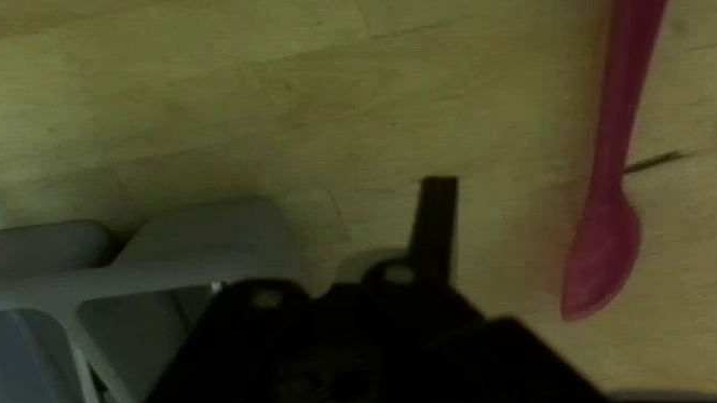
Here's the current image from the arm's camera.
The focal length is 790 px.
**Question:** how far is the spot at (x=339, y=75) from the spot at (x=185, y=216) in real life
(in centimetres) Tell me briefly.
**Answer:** ~6.7 centimeters

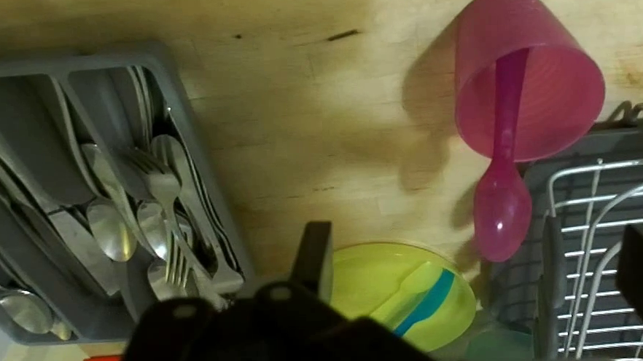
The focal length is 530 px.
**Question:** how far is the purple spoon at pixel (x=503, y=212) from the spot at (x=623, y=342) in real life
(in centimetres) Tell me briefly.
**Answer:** ~32.7 centimeters

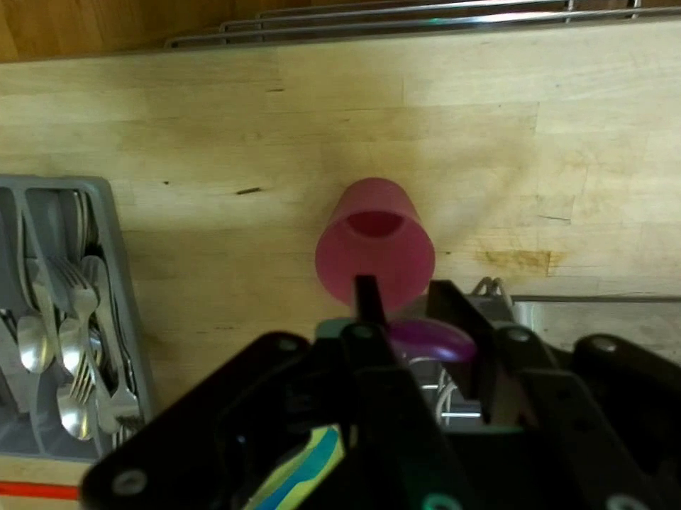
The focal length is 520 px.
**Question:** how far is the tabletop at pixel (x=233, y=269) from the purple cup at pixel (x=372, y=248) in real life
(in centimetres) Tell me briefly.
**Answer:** ~14.8 centimeters

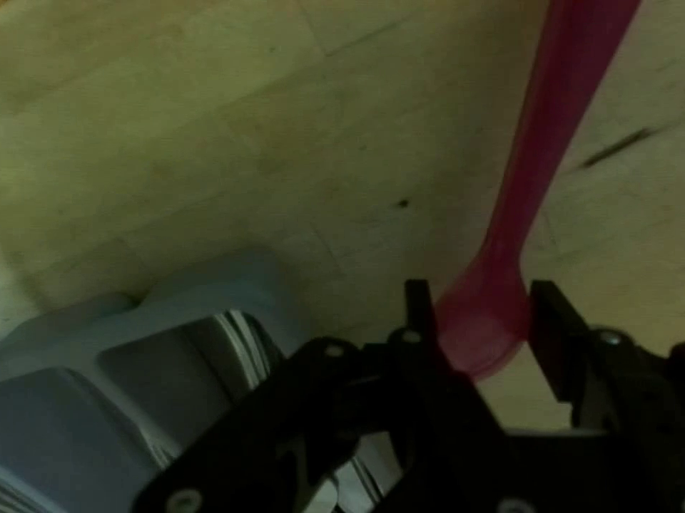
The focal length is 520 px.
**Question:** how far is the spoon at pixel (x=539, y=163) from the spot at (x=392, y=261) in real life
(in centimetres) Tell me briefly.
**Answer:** ~6.5 centimeters

